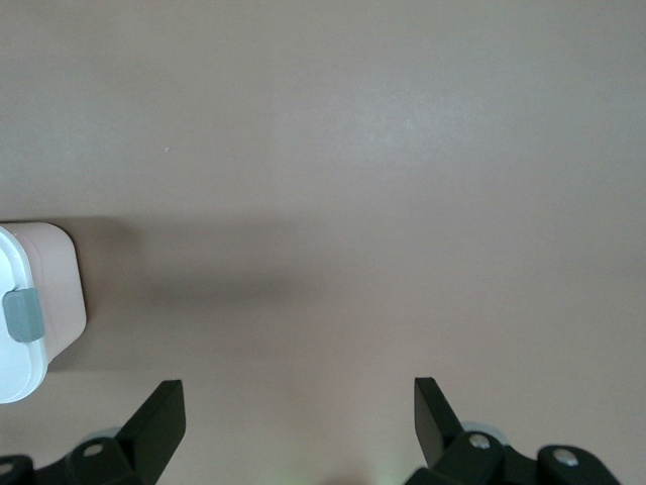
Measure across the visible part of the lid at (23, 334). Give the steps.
Physical size ≈ 18.9 cm
Edge pixels: (23, 251), (23, 397)
Size in pixels = 397 - 251 = 146 px
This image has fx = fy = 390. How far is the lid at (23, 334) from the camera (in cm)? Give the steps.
Distance from the camera = focal length · physical size / size in pixels = 390 · 18.9 / 146 = 50.5 cm
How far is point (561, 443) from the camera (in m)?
0.666
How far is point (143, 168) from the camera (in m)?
0.585
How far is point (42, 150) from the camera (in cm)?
58.2
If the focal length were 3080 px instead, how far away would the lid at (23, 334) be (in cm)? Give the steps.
Distance from the camera = focal length · physical size / size in pixels = 3080 · 18.9 / 146 = 398.7 cm
